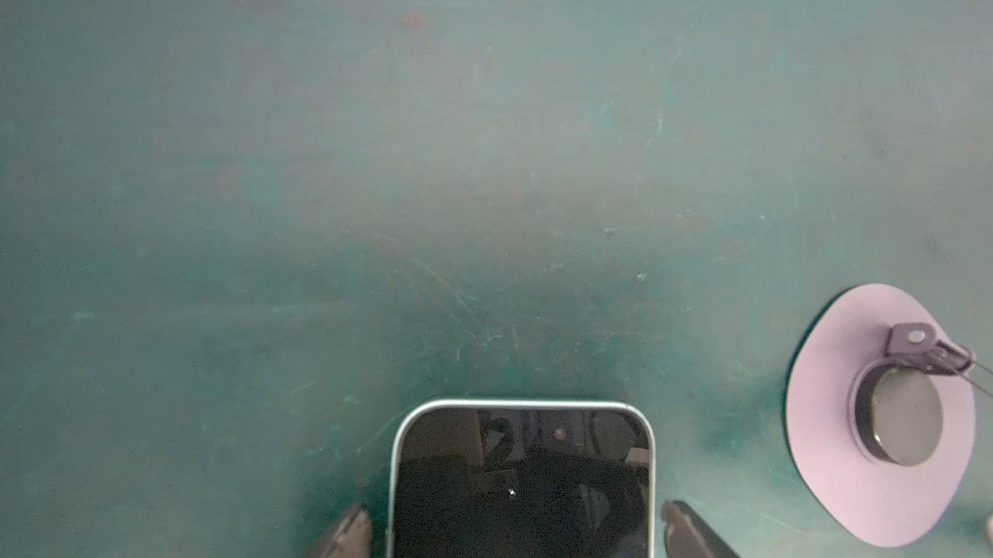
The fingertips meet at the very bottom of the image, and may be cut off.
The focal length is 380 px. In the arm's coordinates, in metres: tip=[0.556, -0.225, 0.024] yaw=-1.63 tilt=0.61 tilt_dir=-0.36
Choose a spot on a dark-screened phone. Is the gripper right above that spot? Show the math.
Dark-screened phone: pixel (518, 514)
Where the gripper would land: (505, 517)
Gap right in the image ≈ 0.004 m
Gap up in the image ≈ 0.000 m
Image right, in the arm's axes = (cos(yaw), sin(yaw)) = (cos(-1.63), sin(-1.63)) = (-0.059, -0.998)
Image up, in the arm's axes = (-sin(yaw), cos(yaw)) = (0.998, -0.059)
Move = gap right · image right + gap up · image up = 0.004 · (-0.059, -0.998) + 0.000 · (0.998, -0.059) = (0.000, -0.004) m
Goal = tip + move = (0.556, -0.225) + (0.000, -0.004) = (0.556, -0.229) m
Distance to move = √(0.000² + (-0.004)²) = 0.004 m
Lined up (within 0.02 m)? 0.004 < 0.02, so yes
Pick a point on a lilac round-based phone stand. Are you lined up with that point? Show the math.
Lilac round-based phone stand: pixel (826, 456)
Where the gripper would land: (505, 517)
Gap right in the image ≈ 0.114 m
Gap up in the image ≈ 0.008 m
Image right, in the arm's axes = (cos(yaw), sin(yaw)) = (cos(-1.63), sin(-1.63)) = (-0.059, -0.998)
Image up, in the arm's axes = (-sin(yaw), cos(yaw)) = (0.998, -0.059)
Move = gap right · image right + gap up · image up = 0.114 · (-0.059, -0.998) + 0.008 · (0.998, -0.059) = (0.001, -0.114) m
Goal = tip + move = (0.556, -0.225) + (0.001, -0.114) = (0.557, -0.339) m
Distance to move = √(0.001² + (-0.114)²) = 0.114 m
Lined up (within 0.02 m)? 0.114 ≥ 0.02, so no
